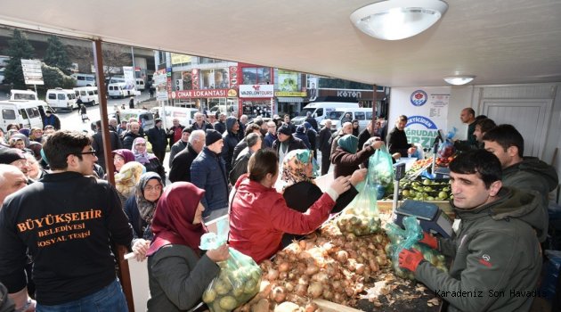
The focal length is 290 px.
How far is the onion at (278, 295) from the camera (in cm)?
174.3
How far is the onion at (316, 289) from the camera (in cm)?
177.6
